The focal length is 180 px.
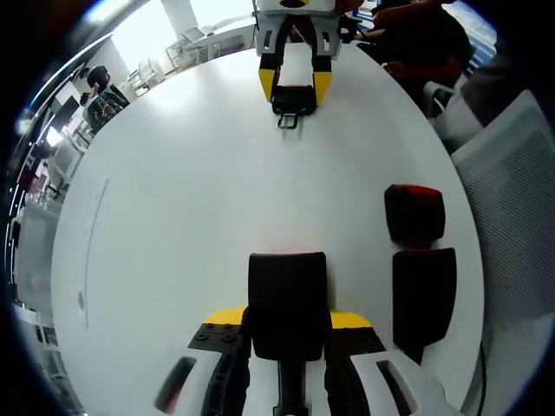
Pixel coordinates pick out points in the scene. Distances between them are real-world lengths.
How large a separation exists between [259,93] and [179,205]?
7.84 inches

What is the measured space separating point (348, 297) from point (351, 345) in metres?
0.067

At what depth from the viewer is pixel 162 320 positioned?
0.131 metres

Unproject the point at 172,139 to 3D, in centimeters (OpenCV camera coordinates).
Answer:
(-17.0, -12.2, 21.6)

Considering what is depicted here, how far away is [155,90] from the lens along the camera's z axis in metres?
0.362

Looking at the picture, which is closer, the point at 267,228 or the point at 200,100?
the point at 267,228

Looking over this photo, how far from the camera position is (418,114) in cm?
18.2

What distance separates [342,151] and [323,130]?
3.6 cm

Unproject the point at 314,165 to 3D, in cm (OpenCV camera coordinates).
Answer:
(2.7, -5.3, 16.6)

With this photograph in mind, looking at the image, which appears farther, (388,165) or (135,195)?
(135,195)

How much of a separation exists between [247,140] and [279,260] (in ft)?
0.475

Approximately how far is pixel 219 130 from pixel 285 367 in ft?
0.831

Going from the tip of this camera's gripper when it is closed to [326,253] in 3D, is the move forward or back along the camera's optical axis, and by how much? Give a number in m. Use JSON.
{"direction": "forward", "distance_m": 0.022}

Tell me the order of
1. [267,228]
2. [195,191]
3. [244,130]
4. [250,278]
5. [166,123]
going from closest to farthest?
[250,278] → [267,228] → [195,191] → [244,130] → [166,123]

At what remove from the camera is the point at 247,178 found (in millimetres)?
170

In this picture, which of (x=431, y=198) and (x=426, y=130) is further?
(x=426, y=130)

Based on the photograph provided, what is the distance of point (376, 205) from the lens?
0.146 m

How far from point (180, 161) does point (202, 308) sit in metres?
0.172

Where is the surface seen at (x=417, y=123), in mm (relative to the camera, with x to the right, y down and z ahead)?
(179, -133, 176)

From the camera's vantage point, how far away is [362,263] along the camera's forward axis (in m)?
0.132

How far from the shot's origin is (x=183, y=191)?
0.177 metres

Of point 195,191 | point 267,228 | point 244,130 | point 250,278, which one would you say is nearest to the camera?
point 250,278

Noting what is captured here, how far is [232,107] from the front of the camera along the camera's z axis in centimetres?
22.0

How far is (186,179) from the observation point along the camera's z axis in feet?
0.596

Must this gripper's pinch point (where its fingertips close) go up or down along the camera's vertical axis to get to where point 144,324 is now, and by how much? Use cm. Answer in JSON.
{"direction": "down", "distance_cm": 5.3}

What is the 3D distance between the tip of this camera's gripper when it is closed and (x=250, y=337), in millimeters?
36

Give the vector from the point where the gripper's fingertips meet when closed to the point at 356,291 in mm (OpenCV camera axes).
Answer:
(50, -5, 9)
